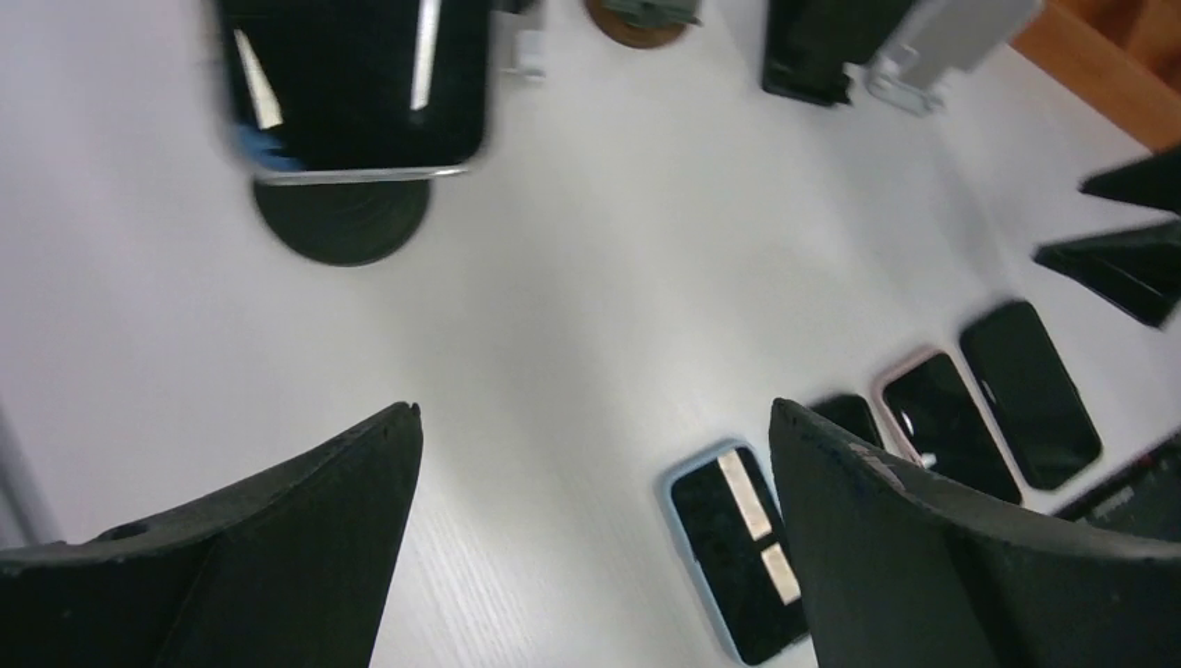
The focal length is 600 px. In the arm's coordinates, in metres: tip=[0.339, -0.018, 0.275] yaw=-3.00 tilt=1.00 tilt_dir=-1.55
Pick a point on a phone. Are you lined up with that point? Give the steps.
Phone: pixel (924, 397)
Going straight down, the gripper lands at: (524, 406)
Offset right in the image ≈ 0.308 m
Offset up in the image ≈ 0.005 m
Image right, in the arm's axes = (cos(yaw), sin(yaw)) = (cos(-3.00), sin(-3.00)) = (-0.990, -0.141)
Image up, in the arm's axes = (-sin(yaw), cos(yaw)) = (0.141, -0.990)
Move = offset right × image right + offset up × image up = 0.308 × (-0.990, -0.141) + 0.005 × (0.141, -0.990) = (-0.304, -0.048) m
New position = tip + move = (0.339, -0.018) + (-0.304, -0.048) = (0.035, -0.066) m
Length of the move = √((-0.304)² + (-0.048)²) = 0.308 m
Lined up (within 0.02 m)? 0.308 ≥ 0.02, so no
